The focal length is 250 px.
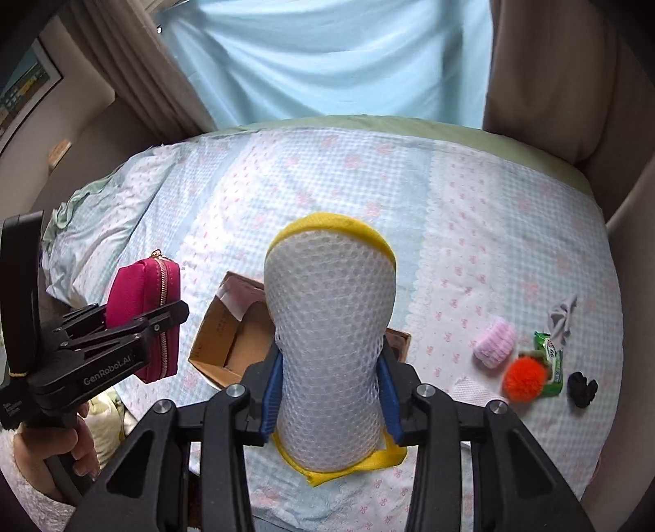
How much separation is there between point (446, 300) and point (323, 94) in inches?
36.64

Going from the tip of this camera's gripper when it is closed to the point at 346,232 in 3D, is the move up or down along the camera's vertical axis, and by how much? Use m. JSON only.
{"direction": "up", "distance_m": 0.055}

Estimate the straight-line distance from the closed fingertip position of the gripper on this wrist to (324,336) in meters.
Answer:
0.039

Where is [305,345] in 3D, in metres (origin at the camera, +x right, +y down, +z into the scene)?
(-0.009, 0.025, 0.095)

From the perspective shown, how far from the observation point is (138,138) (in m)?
0.889

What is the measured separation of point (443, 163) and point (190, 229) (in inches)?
27.67

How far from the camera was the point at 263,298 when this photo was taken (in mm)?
451

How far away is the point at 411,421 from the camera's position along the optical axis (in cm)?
6.9

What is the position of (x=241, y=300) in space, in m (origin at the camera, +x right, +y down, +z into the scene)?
(-0.163, 0.037, 0.454)

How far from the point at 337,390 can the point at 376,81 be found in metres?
1.007

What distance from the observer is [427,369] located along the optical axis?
0.374 m

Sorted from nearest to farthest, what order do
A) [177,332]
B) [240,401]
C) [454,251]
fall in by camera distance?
[240,401] < [177,332] < [454,251]

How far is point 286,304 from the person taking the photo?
0.099 meters

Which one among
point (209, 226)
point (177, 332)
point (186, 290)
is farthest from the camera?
point (209, 226)

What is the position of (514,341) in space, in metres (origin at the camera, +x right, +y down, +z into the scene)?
(0.299, 0.098, 0.314)

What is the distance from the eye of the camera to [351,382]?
93mm

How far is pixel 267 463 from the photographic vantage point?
35.5 cm

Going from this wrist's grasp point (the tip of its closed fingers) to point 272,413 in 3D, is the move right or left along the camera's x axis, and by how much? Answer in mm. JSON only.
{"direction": "left", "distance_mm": 21}

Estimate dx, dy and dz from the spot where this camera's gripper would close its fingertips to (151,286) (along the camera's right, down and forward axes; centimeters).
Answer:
(-13.3, -3.2, 2.5)

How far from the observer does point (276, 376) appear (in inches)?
3.59

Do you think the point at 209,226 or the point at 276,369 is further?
the point at 209,226

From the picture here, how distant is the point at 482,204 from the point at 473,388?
37.3 cm

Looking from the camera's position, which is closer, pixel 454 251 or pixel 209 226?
pixel 454 251

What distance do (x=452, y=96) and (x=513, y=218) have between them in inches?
22.66

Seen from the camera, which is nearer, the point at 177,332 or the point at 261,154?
the point at 177,332

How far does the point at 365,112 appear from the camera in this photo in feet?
2.820

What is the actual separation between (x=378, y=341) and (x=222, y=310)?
1.254ft
